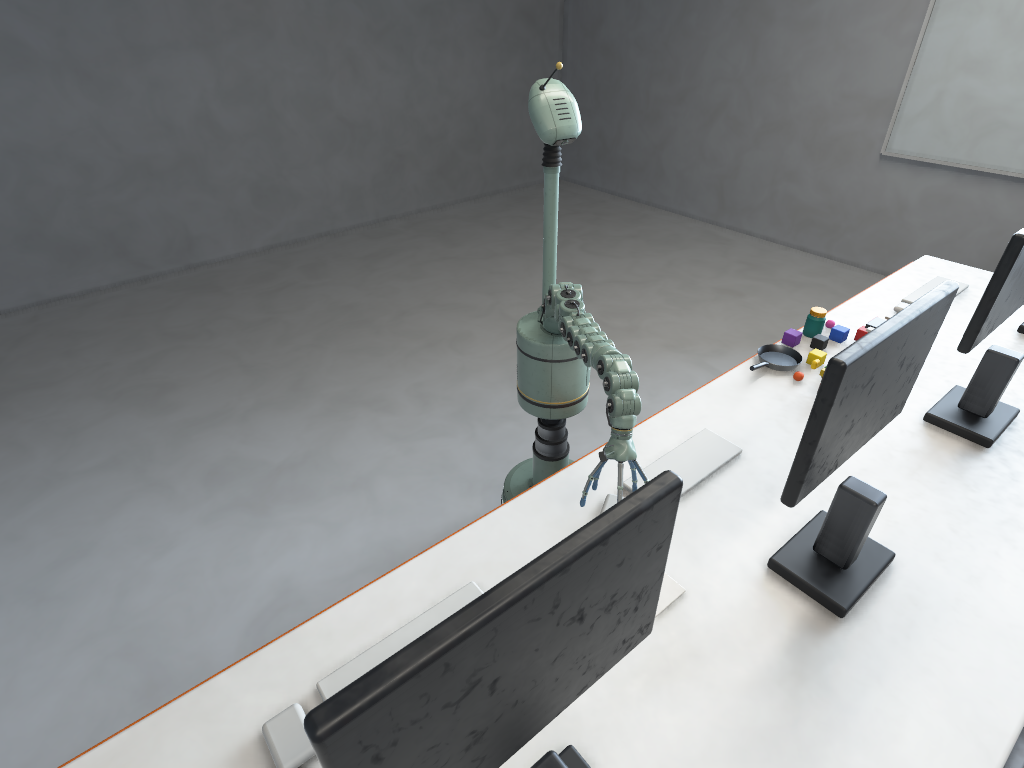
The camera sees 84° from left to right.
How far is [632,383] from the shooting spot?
1.545 meters

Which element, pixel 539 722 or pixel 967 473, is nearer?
pixel 539 722

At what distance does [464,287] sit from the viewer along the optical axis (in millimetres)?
5052

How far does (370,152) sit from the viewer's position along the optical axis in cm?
611.6

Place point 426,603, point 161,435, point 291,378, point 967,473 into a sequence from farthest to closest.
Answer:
point 291,378
point 161,435
point 967,473
point 426,603

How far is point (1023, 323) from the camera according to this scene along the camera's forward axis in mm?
2691

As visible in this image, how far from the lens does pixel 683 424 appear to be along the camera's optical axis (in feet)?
7.123

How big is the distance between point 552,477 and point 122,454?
271.5 centimetres

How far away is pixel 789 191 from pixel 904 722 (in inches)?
207.99

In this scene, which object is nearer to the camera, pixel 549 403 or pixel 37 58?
pixel 549 403

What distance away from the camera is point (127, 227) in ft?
16.565

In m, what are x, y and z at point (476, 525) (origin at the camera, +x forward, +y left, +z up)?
(1.776, 0.110, -0.440)

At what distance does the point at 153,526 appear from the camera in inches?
110.98

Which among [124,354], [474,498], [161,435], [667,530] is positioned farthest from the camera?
[124,354]

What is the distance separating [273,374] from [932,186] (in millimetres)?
5298

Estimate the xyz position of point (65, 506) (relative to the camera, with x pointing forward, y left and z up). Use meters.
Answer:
(2.940, 2.300, -0.631)

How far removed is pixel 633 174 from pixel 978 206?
3.476 metres

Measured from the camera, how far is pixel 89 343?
433.6cm

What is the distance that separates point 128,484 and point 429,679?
313.5 cm

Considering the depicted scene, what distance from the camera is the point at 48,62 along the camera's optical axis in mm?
4286

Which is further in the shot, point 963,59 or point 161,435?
point 963,59

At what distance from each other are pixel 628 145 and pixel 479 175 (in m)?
1.834

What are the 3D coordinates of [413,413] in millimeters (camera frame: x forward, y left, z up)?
(3545, 612, -183)
